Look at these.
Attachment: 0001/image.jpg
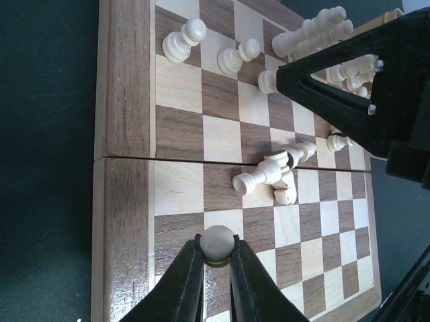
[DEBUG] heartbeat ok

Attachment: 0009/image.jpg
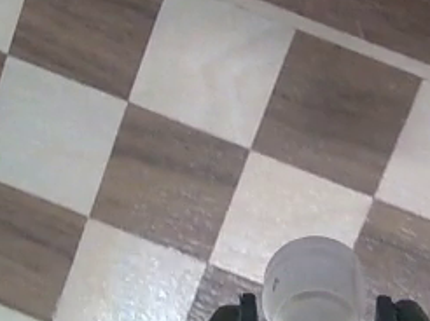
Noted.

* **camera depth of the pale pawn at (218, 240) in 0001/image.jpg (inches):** 3
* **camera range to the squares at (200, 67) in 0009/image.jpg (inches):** 6
